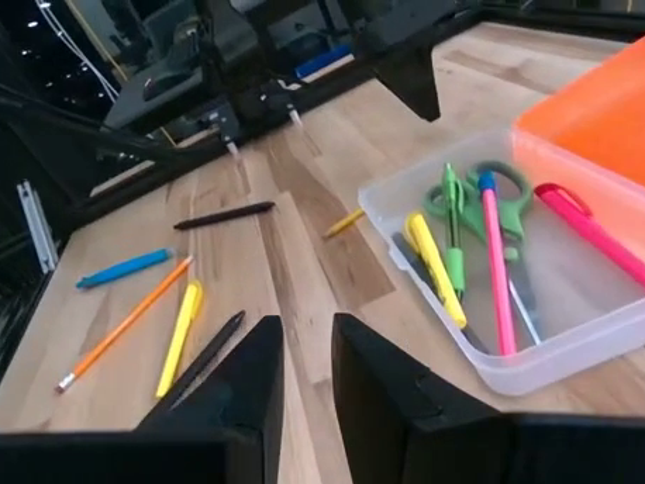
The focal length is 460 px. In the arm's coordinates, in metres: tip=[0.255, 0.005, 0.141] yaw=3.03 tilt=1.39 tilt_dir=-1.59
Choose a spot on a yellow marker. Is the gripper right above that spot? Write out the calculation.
Yellow marker: at (190, 304)
Going straight down, the gripper lands: below the picture
Error right in the picture ≈ -0.152 m
Error up in the picture ≈ 0.247 m
Picture right, in the arm's axes = (cos(yaw), sin(yaw)) = (cos(3.03), sin(3.03)) = (-0.994, 0.111)
Picture up, in the arm's axes = (-sin(yaw), cos(yaw)) = (-0.111, -0.994)
Move = error right × picture right + error up × picture up = -0.152 × (-0.994, 0.111) + 0.247 × (-0.111, -0.994) = (0.124, -0.262) m
New position = tip + move = (0.255, 0.005) + (0.124, -0.262) = (0.379, -0.257) m
Length of the move = √(0.124² + (-0.262)²) = 0.290 m
Lined up (within 0.02 m)? 0.290 ≥ 0.02, so no
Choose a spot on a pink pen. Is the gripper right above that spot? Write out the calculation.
Pink pen: at (554, 194)
Going straight down, the gripper lands: below the picture
Error right in the picture ≈ 0.143 m
Error up in the picture ≈ 0.202 m
Picture right, in the arm's axes = (cos(yaw), sin(yaw)) = (cos(3.03), sin(3.03)) = (-0.994, 0.111)
Picture up, in the arm's axes = (-sin(yaw), cos(yaw)) = (-0.111, -0.994)
Move = error right × picture right + error up × picture up = 0.143 × (-0.994, 0.111) + 0.202 × (-0.111, -0.994) = (-0.165, -0.185) m
New position = tip + move = (0.255, 0.005) + (-0.165, -0.185) = (0.090, -0.180) m
Length of the move = √((-0.165)² + (-0.185)²) = 0.248 m
Lined up (within 0.02 m)? 0.248 ≥ 0.02, so no
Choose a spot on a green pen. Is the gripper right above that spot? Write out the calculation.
Green pen: at (454, 192)
Going straight down, the gripper lands: below the picture
Error right in the picture ≈ 0.090 m
Error up in the picture ≈ 0.239 m
Picture right, in the arm's axes = (cos(yaw), sin(yaw)) = (cos(3.03), sin(3.03)) = (-0.994, 0.111)
Picture up, in the arm's axes = (-sin(yaw), cos(yaw)) = (-0.111, -0.994)
Move = error right × picture right + error up × picture up = 0.090 × (-0.994, 0.111) + 0.239 × (-0.111, -0.994) = (-0.116, -0.228) m
New position = tip + move = (0.255, 0.005) + (-0.116, -0.228) = (0.139, -0.223) m
Length of the move = √((-0.116)² + (-0.228)²) = 0.256 m
Lined up (within 0.02 m)? 0.256 ≥ 0.02, so no
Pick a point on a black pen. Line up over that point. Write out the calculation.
Black pen: at (218, 217)
Going straight down, the gripper lands: below the picture
Error right in the picture ≈ -0.135 m
Error up in the picture ≈ 0.397 m
Picture right, in the arm's axes = (cos(yaw), sin(yaw)) = (cos(3.03), sin(3.03)) = (-0.994, 0.111)
Picture up, in the arm's axes = (-sin(yaw), cos(yaw)) = (-0.111, -0.994)
Move = error right × picture right + error up × picture up = -0.135 × (-0.994, 0.111) + 0.397 × (-0.111, -0.994) = (0.090, -0.410) m
New position = tip + move = (0.255, 0.005) + (0.090, -0.410) = (0.345, -0.405) m
Length of the move = √(0.090² + (-0.410)²) = 0.420 m
Lined up before moving (within 0.02 m)? 0.420 ≥ 0.02, so no
